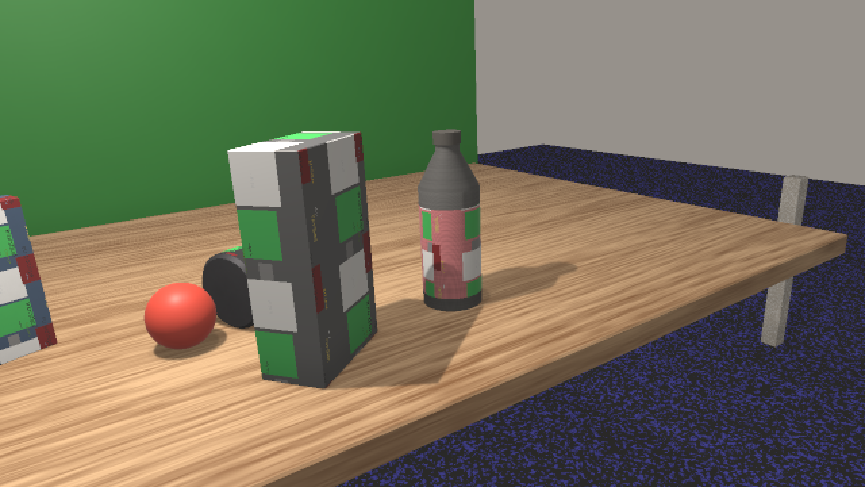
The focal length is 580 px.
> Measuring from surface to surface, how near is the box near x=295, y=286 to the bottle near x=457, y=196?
7.8 centimetres
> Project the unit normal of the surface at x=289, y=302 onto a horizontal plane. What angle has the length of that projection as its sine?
90°
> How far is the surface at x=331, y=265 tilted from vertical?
0°
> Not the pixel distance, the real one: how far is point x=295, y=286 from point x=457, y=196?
20.6 centimetres
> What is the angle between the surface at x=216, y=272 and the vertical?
0°
